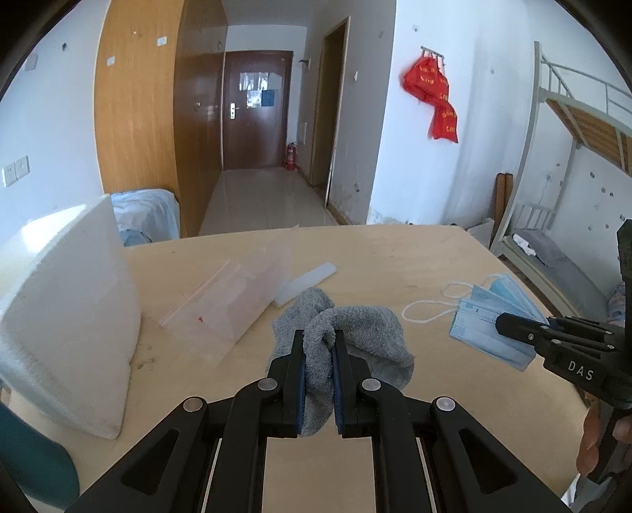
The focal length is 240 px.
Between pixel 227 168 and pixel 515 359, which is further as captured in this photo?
pixel 227 168

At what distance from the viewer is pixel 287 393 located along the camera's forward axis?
2.90 inches

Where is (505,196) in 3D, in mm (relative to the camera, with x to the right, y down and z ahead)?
(1854, -770, 1773)

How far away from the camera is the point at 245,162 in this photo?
349.8 centimetres

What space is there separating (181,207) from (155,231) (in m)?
0.39

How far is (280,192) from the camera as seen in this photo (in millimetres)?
2746

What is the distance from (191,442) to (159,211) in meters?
1.42

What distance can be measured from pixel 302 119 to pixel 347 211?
2.03 m

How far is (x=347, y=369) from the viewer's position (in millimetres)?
85

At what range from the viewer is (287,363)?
9.2cm

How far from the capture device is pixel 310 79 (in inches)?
95.87

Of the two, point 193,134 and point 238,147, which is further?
point 238,147

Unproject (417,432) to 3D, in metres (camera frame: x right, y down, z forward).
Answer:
(0.032, 0.050, 0.061)

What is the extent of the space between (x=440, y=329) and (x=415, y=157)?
1.55 meters

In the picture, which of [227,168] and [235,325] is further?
[227,168]

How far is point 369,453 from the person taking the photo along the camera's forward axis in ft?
0.53

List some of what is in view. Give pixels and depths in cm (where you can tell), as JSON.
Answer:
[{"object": "grey sock", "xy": [348, 336]}, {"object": "large white foam block", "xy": [67, 307]}, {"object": "worktop", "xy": [395, 256], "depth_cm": 40.5}]

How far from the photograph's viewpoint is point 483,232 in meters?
1.80
